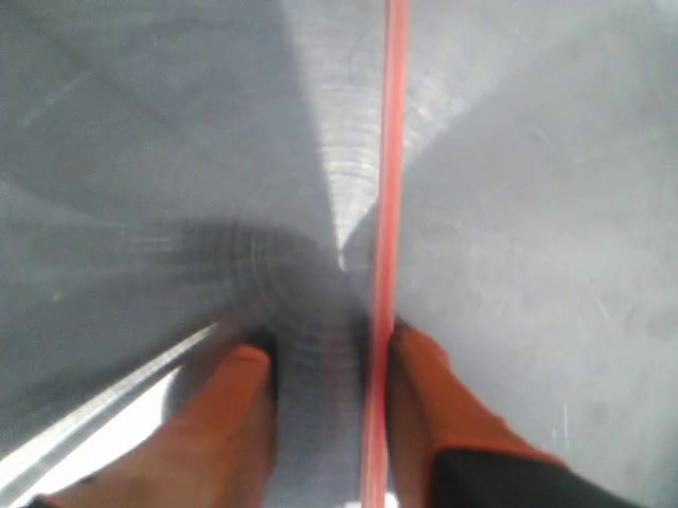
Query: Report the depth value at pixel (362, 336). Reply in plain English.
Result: 12.5 cm or so.
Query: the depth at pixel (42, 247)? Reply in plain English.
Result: Estimated at 11.7 cm.
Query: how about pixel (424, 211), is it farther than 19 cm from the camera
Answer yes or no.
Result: no
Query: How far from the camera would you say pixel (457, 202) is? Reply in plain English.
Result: It's 13.4 cm away.
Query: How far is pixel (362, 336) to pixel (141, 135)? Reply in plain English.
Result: 7.0 cm or so.
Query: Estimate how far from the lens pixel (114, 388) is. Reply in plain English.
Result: It's roughly 11.7 cm from the lens.
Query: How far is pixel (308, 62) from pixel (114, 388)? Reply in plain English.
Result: I'd say 8.8 cm.
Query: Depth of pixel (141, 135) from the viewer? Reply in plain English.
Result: The camera is 12.1 cm from pixel (141, 135).
